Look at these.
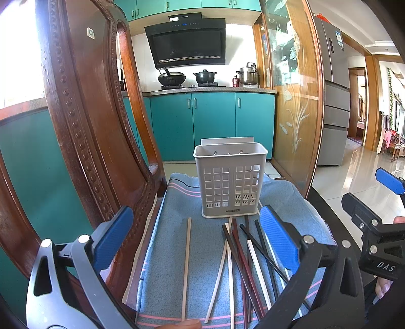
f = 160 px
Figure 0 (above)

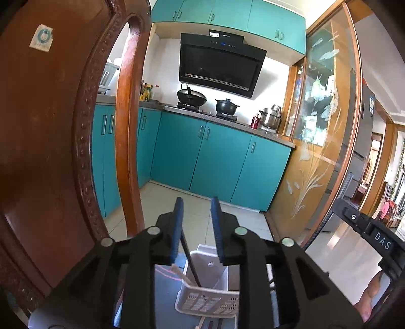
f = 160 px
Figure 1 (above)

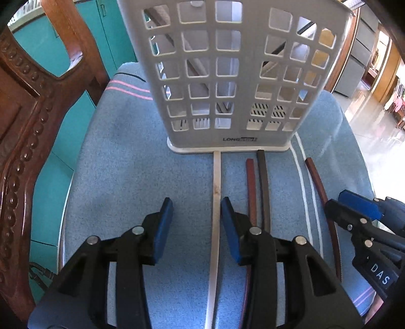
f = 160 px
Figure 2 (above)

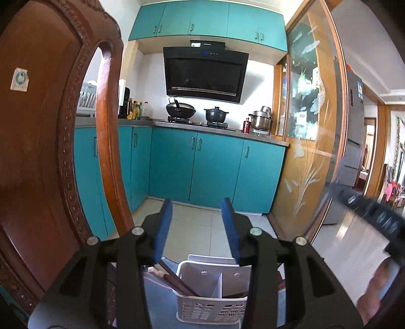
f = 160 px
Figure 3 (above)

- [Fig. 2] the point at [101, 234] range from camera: 125 mm
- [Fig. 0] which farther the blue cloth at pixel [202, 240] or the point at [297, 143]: the point at [297, 143]
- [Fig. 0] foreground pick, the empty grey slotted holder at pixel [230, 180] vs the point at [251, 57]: the empty grey slotted holder at pixel [230, 180]
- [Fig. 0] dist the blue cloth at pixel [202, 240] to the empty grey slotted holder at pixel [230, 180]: 136 mm
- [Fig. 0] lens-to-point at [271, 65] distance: 1336 mm
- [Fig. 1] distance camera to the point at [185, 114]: 1349 mm
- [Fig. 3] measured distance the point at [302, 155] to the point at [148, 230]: 1312 mm
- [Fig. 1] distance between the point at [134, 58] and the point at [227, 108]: 1417 mm
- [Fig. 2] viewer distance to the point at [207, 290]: 102 mm
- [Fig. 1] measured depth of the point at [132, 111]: 224 mm
